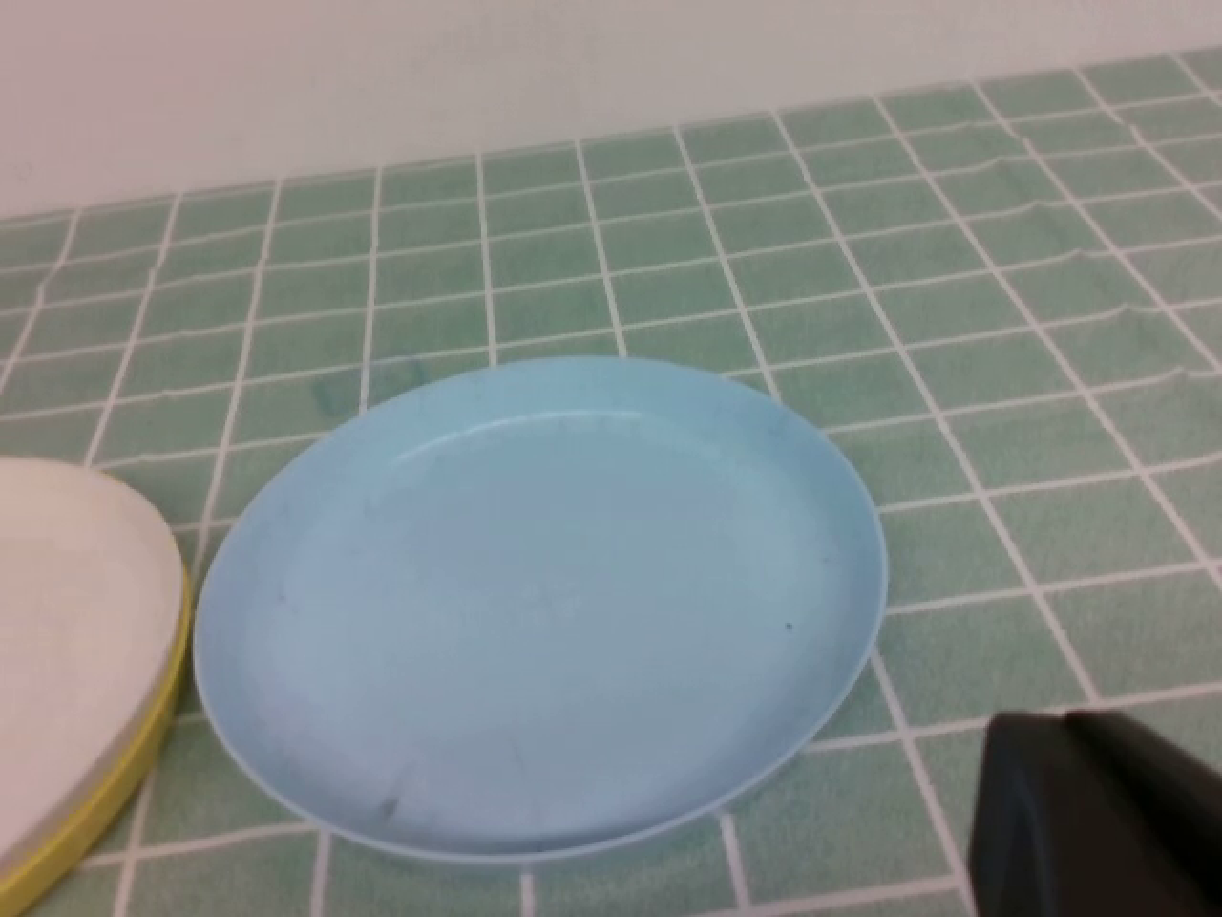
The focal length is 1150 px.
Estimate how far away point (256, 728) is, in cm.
30.1
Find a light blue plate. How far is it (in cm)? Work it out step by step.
Location: (554, 600)
Edge pixels: (203, 695), (879, 525)
Apparent span = sqrt((879 - 203)^2 + (695 - 525)^2) = 697 px
Physical span ≈ 18.9 cm
Depth = focal length * physical span / apparent span = 1150 * 18.9 / 697 = 31.2 cm
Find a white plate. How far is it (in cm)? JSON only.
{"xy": [90, 564], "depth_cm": 35.5}
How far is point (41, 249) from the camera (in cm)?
50.3
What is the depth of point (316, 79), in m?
0.50
